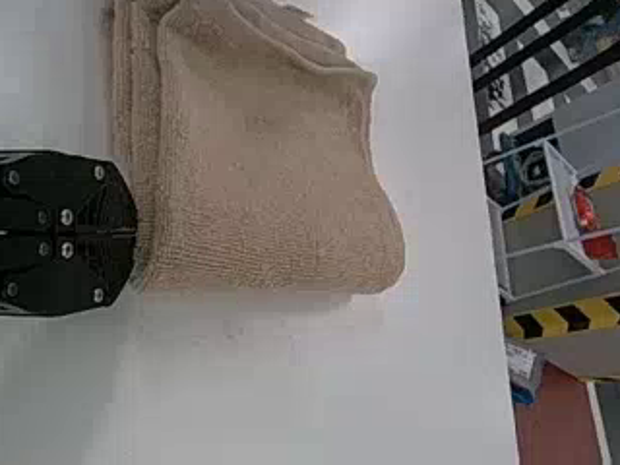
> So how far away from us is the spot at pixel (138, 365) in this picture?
The spot at pixel (138, 365) has a depth from the camera of 19.8 cm.
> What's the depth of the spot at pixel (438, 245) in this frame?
The spot at pixel (438, 245) lies at roughly 41.2 cm from the camera.
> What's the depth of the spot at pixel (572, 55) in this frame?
The depth of the spot at pixel (572, 55) is 562.3 cm.
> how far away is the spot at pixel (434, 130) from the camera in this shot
The spot at pixel (434, 130) has a depth from the camera of 48.8 cm.
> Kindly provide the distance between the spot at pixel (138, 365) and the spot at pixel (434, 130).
Taking depth into account, the spot at pixel (138, 365) and the spot at pixel (434, 130) are 40.8 cm apart.
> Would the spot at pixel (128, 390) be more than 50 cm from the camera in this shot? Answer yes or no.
No.
